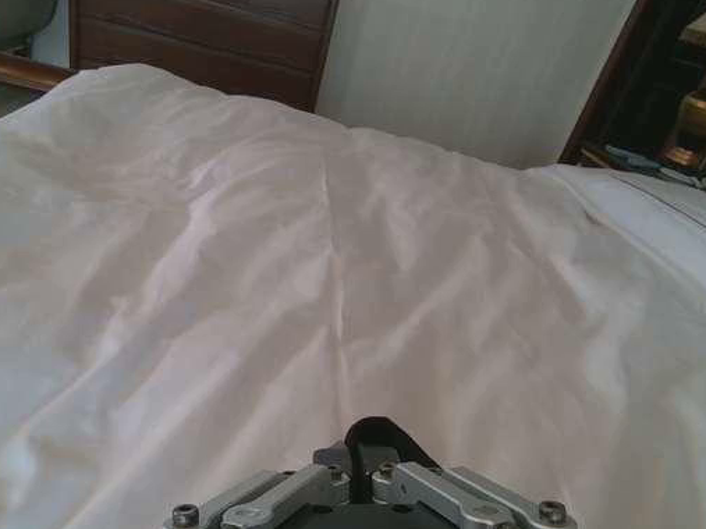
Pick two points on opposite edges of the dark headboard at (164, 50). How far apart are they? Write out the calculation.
Actual size ≈ 113.3 cm
Endpoints: (71, 50), (326, 50)
Size in pixels = 326 - 71 = 255 px
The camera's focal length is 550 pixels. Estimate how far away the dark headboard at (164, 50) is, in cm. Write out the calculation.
Depth = focal length · actual size / size in pixels = 550 · 113.3 / 255 = 244.4 cm
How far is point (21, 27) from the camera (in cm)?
237.5
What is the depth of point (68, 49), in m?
2.44
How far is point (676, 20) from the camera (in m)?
2.68
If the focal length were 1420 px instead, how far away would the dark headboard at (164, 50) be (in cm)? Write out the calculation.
Depth = focal length · actual size / size in pixels = 1420 · 113.3 / 255 = 630.9 cm
